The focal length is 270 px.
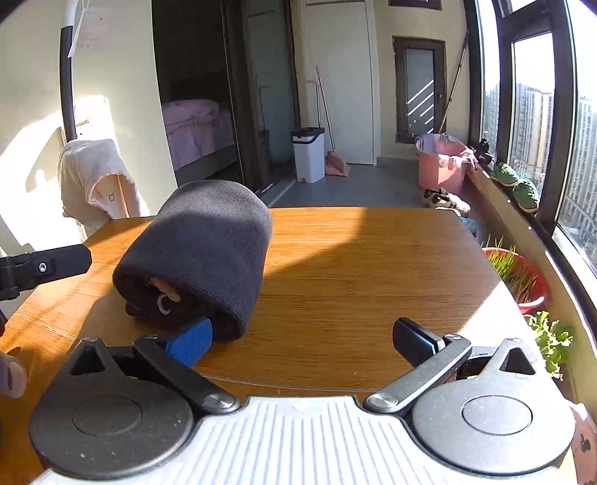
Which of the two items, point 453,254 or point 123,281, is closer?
point 123,281

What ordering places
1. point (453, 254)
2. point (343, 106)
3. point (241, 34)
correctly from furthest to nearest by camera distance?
point (343, 106) > point (241, 34) > point (453, 254)

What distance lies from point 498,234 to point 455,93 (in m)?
1.421

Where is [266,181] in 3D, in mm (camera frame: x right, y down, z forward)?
(-249, -501, 1899)

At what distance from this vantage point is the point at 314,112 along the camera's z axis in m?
2.211

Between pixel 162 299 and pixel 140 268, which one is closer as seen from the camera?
pixel 140 268

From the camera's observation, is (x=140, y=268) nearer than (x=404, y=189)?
Yes

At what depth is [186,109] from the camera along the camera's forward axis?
1661 millimetres

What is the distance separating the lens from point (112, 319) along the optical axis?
0.224 m

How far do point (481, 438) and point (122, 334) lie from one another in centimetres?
26.7

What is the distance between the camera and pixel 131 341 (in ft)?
0.659

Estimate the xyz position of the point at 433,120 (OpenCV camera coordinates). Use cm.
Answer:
(114.3, -116.0, 203.8)

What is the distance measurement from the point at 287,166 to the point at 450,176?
131.7cm

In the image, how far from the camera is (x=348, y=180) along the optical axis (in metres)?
2.090

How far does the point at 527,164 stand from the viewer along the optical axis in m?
1.131

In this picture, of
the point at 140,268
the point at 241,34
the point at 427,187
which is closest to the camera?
the point at 140,268

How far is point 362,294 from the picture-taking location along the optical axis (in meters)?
0.237

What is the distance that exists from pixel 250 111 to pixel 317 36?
114.8 centimetres

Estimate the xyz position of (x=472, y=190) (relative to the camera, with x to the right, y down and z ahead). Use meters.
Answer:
(1.173, -0.426, 1.618)

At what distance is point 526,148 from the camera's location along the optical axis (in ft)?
3.663

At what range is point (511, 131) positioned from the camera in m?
1.232

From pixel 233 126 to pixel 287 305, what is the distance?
5.344ft

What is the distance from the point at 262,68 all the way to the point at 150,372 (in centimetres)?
237.4
